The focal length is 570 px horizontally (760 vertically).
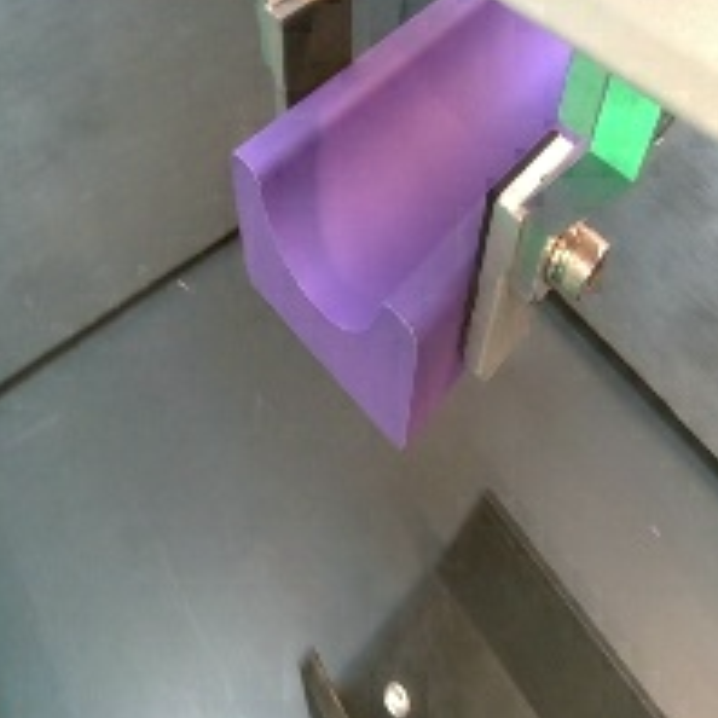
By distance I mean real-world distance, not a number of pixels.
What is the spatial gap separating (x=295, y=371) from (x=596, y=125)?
245mm

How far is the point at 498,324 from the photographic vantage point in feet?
0.43

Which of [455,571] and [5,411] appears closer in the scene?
[455,571]

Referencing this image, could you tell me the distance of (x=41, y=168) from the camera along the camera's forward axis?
0.31 metres

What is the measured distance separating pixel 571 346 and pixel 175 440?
23.3 cm

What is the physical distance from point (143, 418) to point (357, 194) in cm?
20.4

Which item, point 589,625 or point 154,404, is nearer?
point 589,625

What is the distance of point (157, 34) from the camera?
33.2cm

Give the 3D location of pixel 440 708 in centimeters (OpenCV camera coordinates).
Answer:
(3.6, 11.5, 24.8)

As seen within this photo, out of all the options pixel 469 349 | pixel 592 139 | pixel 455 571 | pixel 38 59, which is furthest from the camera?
pixel 38 59

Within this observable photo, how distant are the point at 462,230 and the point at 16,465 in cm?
27.2

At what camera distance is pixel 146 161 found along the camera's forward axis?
33.7cm

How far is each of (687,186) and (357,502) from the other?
0.733ft

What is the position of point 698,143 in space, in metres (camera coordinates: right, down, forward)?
(0.187, -0.089, 0.309)

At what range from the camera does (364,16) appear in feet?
1.29

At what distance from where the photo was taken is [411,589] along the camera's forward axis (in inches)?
10.91

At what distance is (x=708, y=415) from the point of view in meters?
0.30

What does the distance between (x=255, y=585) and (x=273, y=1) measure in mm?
203

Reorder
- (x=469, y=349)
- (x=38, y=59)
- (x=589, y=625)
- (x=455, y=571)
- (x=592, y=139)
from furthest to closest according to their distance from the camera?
1. (x=38, y=59)
2. (x=455, y=571)
3. (x=589, y=625)
4. (x=469, y=349)
5. (x=592, y=139)

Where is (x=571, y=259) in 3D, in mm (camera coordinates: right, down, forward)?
(41, -14, 109)

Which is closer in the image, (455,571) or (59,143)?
(455,571)

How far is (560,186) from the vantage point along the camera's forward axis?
0.357 ft

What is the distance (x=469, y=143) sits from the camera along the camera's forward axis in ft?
0.58
